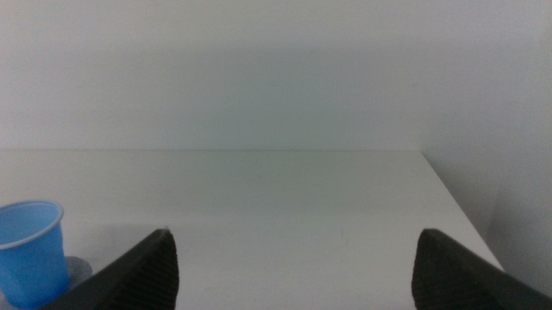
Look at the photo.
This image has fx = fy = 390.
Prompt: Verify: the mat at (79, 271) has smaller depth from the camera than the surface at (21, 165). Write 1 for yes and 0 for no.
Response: 1

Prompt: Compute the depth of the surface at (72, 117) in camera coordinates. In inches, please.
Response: About 25.4 in

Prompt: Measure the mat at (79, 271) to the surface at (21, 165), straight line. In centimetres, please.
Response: About 33.4 cm

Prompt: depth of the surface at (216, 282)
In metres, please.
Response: About 0.375 m

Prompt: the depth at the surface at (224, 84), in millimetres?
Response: About 613 mm

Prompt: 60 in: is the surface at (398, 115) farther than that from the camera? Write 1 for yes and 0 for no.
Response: 0

